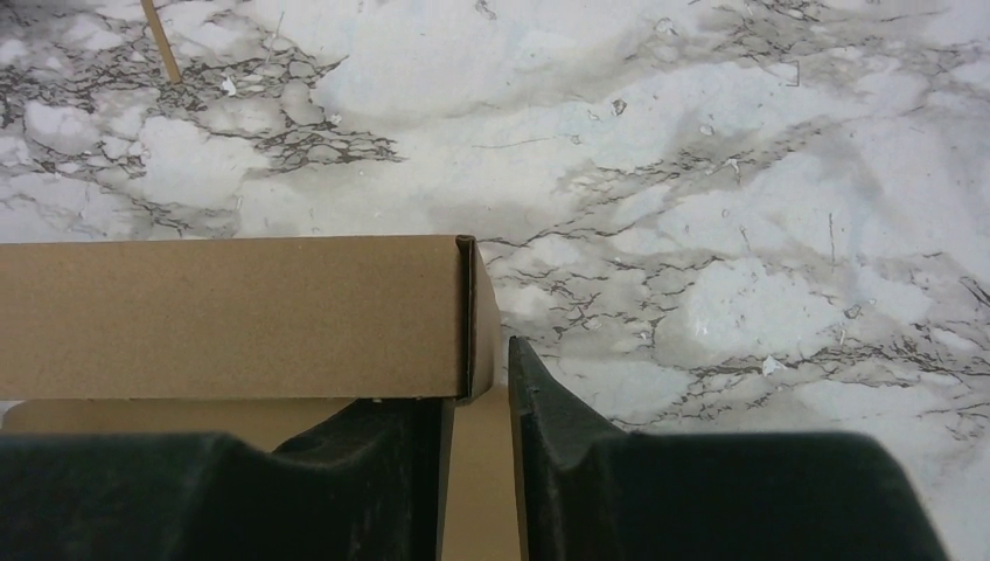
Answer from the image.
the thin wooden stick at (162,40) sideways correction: left 6.2 in
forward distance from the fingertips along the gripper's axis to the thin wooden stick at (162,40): 6.5 in
